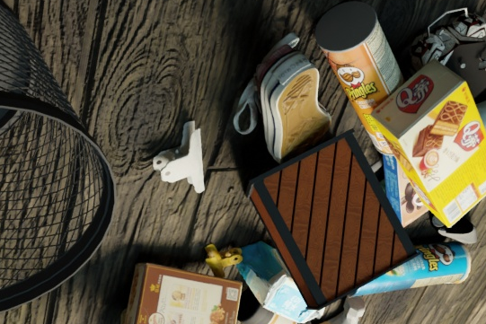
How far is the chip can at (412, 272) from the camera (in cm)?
133.7
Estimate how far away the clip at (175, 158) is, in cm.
99.2
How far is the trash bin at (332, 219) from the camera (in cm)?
104.0
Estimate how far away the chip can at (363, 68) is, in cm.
102.3
